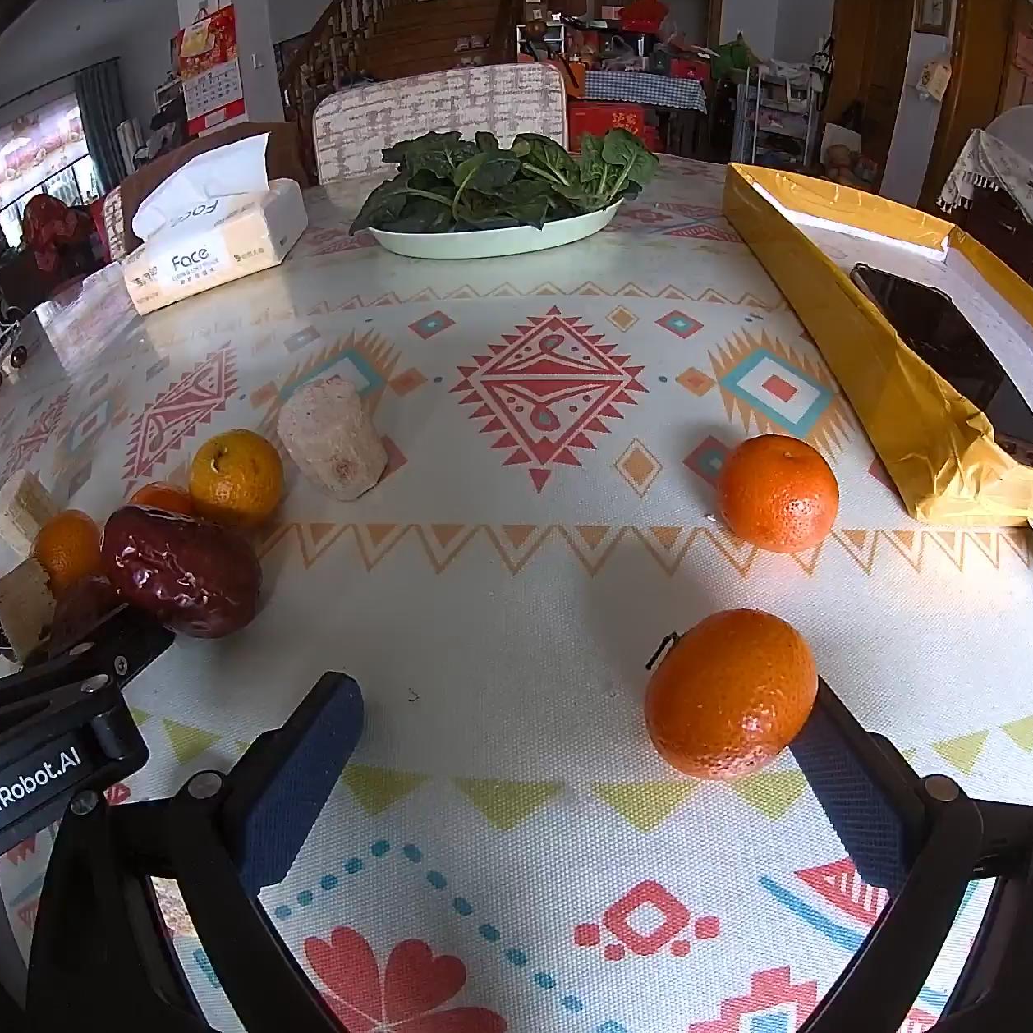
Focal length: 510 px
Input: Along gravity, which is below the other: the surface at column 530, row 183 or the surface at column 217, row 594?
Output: The surface at column 217, row 594.
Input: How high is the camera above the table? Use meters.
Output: 0.118 m.
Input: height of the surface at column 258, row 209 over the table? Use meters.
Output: 0.052 m.
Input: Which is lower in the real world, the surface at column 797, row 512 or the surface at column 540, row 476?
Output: The surface at column 540, row 476.
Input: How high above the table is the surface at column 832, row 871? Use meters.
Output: 0.000 m.
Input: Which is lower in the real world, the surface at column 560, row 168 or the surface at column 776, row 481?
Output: The surface at column 776, row 481.
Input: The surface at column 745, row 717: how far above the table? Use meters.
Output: 0.032 m.
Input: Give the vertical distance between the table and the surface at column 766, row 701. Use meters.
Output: 0.033 m.
